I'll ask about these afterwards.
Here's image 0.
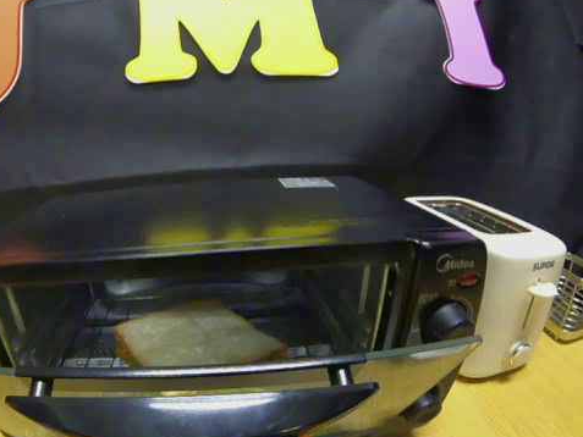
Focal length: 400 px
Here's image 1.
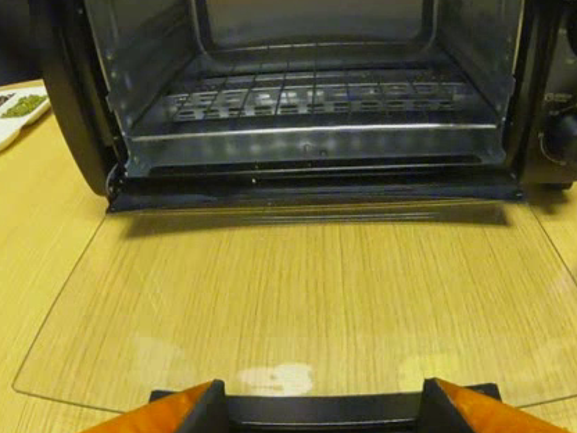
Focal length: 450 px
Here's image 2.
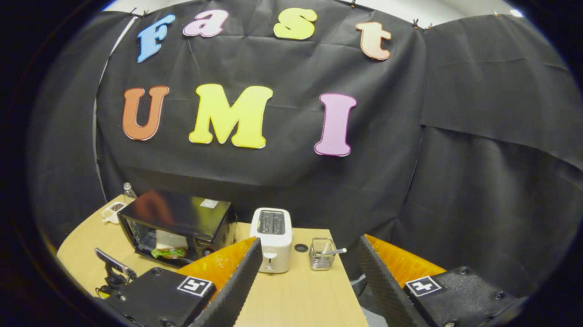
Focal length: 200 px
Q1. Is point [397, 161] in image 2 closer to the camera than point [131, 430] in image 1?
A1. No.

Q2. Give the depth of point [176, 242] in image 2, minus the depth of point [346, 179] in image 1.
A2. 23.9 cm.

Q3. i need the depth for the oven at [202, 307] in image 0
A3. 31.1 cm.

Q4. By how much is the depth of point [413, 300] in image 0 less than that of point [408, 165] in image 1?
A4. 4.1 cm.

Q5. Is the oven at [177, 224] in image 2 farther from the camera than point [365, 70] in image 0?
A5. No.

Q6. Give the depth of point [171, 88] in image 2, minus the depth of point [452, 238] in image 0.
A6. 47.6 cm.

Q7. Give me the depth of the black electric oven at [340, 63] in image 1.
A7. 38.4 cm.

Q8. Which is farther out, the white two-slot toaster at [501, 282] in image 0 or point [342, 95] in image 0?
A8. Point [342, 95] in image 0.

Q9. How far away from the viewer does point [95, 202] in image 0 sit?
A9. 29.8 cm.

